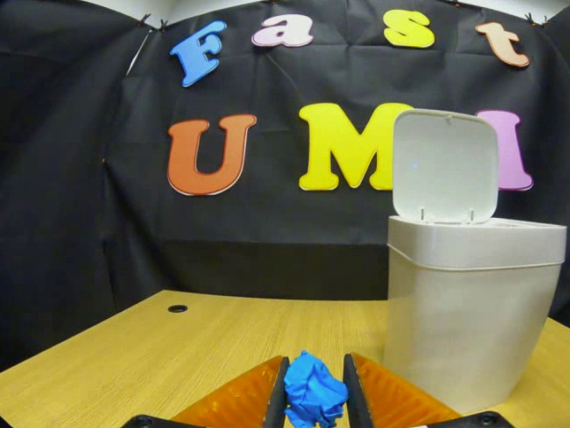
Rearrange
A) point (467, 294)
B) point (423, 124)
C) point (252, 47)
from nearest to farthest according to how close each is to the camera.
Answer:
point (467, 294) → point (423, 124) → point (252, 47)

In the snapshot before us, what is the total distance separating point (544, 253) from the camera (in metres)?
0.177

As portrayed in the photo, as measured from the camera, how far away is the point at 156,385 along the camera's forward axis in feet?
1.013

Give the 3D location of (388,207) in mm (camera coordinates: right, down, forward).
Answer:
(262, -22, 690)

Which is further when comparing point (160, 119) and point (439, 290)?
point (160, 119)

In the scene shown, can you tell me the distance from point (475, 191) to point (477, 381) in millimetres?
304

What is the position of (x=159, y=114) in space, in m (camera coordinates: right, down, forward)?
(-0.424, -0.384, 0.835)

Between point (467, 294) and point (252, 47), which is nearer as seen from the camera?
point (467, 294)

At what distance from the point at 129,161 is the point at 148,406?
0.804 meters

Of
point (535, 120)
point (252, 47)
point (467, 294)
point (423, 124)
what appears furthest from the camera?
point (252, 47)

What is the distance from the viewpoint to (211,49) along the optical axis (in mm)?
841

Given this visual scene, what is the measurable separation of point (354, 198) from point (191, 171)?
18.33 inches

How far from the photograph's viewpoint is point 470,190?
359 millimetres

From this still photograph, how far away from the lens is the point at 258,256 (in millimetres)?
729

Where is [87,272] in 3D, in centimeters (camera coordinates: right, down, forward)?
(-64.8, 18.7, 73.6)

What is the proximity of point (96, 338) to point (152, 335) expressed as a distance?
13.0 centimetres

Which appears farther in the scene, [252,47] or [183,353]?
[252,47]

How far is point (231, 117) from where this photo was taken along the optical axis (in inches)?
31.15

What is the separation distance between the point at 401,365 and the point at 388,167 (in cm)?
57.6

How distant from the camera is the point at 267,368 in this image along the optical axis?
0.127m

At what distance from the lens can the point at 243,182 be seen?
2.492ft

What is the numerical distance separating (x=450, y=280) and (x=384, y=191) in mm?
524

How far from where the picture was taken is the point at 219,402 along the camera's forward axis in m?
0.088
